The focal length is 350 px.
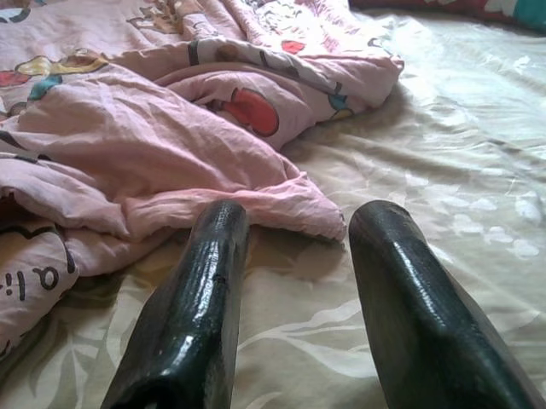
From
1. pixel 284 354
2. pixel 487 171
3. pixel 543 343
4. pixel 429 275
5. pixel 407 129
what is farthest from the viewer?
pixel 407 129

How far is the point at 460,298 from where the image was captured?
2.43 inches

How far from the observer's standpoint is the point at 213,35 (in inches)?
22.04

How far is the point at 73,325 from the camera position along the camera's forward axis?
0.754ft

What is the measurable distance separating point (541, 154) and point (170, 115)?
1.469ft

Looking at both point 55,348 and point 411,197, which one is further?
point 411,197

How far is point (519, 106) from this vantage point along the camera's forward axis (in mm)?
530

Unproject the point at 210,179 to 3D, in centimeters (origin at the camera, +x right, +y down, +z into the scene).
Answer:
(-5.3, -2.1, 28.0)

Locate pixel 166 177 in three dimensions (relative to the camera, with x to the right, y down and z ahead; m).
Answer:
(-0.088, -0.022, 0.279)

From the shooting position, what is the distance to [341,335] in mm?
231

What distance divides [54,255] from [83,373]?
0.08m

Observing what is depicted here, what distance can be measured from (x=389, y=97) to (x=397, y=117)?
0.186 ft

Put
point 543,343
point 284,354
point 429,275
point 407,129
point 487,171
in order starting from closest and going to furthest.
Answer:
point 429,275 < point 284,354 < point 543,343 < point 487,171 < point 407,129

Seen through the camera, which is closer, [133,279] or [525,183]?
[133,279]

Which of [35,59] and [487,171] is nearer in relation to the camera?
[487,171]

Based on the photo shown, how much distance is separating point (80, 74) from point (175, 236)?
19.5 centimetres

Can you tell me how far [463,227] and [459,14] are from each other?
0.81 meters

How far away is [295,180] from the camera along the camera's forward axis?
29.0 centimetres

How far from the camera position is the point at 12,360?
8.23 inches

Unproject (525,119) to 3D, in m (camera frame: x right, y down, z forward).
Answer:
(0.370, -0.126, 0.500)

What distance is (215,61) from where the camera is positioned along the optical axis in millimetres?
381

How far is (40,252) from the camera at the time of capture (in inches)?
8.50

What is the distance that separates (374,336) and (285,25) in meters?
0.76
